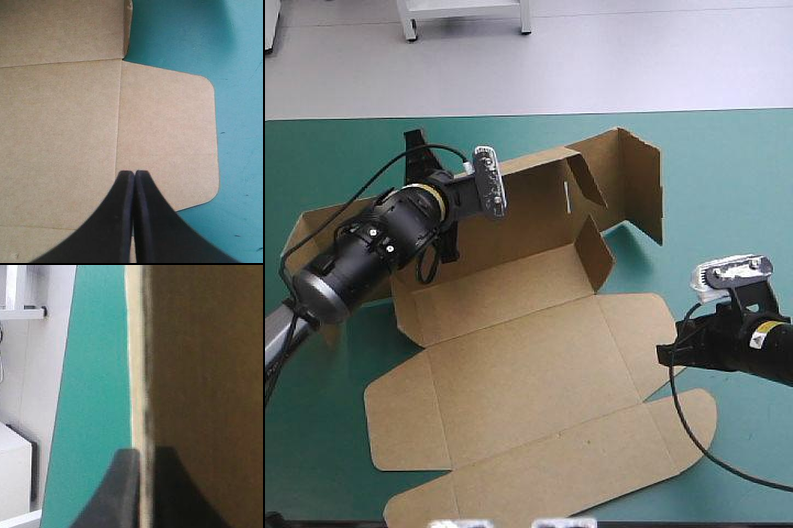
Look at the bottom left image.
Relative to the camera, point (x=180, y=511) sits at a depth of 8.7 centimetres.
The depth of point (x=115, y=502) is 9.1 centimetres.
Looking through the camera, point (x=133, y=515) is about 8.9 centimetres away.
